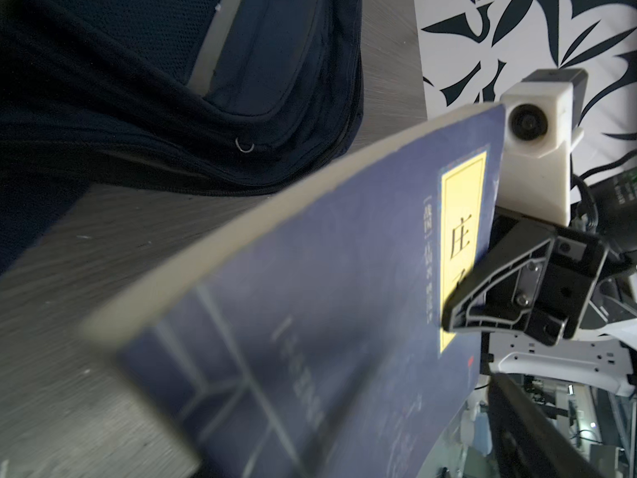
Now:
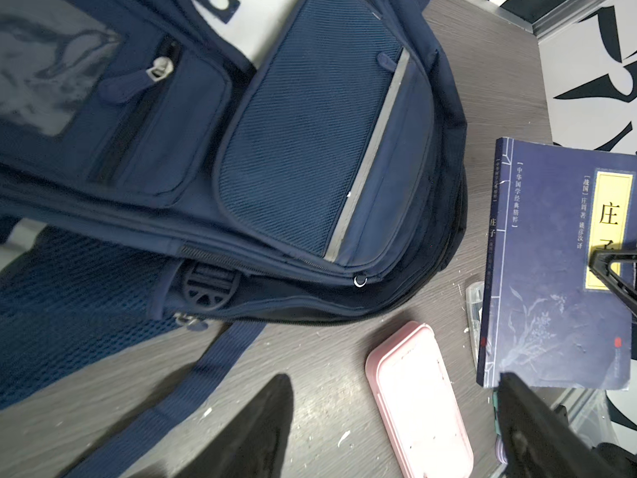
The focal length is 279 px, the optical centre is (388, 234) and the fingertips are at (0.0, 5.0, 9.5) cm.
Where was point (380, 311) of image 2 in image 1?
[273, 187]
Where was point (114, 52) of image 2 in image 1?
out of view
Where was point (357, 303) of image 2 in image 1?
[243, 172]
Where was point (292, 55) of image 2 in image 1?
out of view
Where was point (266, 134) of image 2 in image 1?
out of view
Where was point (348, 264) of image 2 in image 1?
[227, 109]
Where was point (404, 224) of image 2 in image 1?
[299, 80]
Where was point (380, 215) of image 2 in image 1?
[266, 55]
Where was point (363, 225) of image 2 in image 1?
[243, 60]
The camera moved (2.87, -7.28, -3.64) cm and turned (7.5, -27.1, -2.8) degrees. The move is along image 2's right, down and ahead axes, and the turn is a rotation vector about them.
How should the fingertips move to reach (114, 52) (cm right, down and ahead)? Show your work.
Match in image 1: out of view, so can't triangulate
Depth by eye ≈ 17.6 cm
Right of the camera ≈ -17.3 cm
Down from the camera ≈ -10.8 cm
From the fingertips = (right, down, depth) - fingertips = (-17.3, -10.8, 17.6) - (0.0, 5.0, 9.5) = (-17.3, -15.8, 8.1) cm
Would the fingertips close on that exact spot? no
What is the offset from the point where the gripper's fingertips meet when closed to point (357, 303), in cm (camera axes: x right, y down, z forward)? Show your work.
Match in image 1: (243, 172)
Lens distortion: small, but non-square pixels can throw off triangulation
Depth by eye ≈ 25.4 cm
Right of the camera ≈ -2.8 cm
Down from the camera ≈ 5.8 cm
From the fingertips = (right, down, depth) - fingertips = (-2.8, 5.8, 25.4) - (0.0, 5.0, 9.5) = (-2.8, 0.8, 15.9) cm
Would the fingertips close on that exact spot? no
